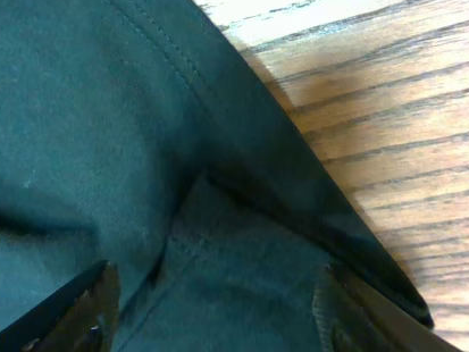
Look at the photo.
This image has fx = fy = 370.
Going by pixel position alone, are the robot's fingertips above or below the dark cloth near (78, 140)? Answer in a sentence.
In the photo, the robot's fingertips are below the dark cloth near (78, 140).

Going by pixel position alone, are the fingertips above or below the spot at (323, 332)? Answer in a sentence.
In the photo, the fingertips are above the spot at (323, 332).

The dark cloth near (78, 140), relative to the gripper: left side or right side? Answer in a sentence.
From the hand's current position, the dark cloth near (78, 140) is to the left.

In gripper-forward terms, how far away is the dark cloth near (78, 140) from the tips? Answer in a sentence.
To be level with the dark cloth near (78, 140), the gripper must still advance 0.05 m.

